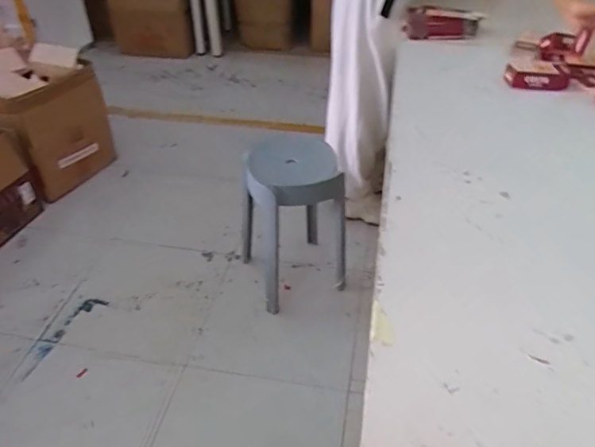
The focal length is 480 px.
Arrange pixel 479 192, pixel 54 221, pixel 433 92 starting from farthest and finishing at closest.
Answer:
1. pixel 54 221
2. pixel 433 92
3. pixel 479 192

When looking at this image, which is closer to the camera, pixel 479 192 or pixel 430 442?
pixel 430 442

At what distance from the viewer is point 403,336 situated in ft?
1.717

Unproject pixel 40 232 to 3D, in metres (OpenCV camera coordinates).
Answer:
(-0.945, 0.034, 1.768)

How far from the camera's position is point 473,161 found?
2.527 feet

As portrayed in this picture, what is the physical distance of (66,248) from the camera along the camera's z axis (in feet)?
5.572

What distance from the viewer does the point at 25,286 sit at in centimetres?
155.5

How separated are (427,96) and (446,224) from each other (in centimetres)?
35.7

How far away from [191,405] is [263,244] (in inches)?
21.55

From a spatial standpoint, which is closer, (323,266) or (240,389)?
(240,389)

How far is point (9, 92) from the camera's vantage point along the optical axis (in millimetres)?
1787

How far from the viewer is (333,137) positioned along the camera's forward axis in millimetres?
1629

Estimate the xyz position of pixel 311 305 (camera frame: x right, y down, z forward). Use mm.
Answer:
(44, 250, 1466)

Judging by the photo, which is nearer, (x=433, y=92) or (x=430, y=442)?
(x=430, y=442)

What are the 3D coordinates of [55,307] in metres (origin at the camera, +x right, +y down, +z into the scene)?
(-0.754, 0.261, 1.499)

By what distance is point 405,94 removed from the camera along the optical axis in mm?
936

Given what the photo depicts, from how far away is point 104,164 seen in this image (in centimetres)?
204.0

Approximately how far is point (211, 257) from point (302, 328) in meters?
0.455

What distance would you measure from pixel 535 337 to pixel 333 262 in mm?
1077

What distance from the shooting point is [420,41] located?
1177 millimetres

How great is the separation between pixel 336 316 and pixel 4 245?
117.7 cm

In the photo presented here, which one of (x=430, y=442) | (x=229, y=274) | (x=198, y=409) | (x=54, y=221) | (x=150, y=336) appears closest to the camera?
(x=430, y=442)

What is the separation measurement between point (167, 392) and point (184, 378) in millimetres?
55
